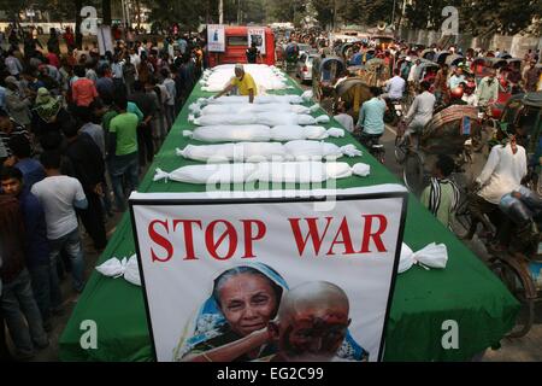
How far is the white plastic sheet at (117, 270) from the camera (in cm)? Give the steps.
Opposite edges: (95, 269), (138, 269)
Real span ≈ 35.3 cm
Span in the image = 138 - 95 = 43 px
Focal length ≈ 430 px
Distance from the camera = focal length · real span / span in the image = 430 · 35.3 / 43 = 353.0 cm
